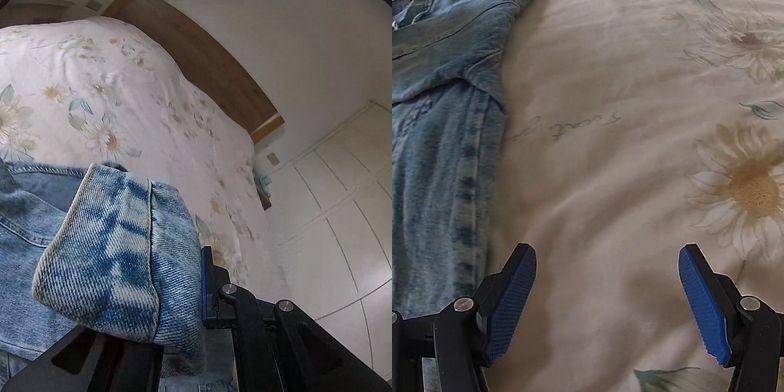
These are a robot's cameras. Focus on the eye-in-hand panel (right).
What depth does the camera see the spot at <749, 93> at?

approximately 191 millimetres

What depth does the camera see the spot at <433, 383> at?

approximately 108 millimetres

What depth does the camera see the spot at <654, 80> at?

approximately 203 millimetres

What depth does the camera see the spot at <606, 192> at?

approximately 167 millimetres

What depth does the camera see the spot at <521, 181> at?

approximately 177 millimetres

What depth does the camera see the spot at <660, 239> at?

approximately 152 millimetres

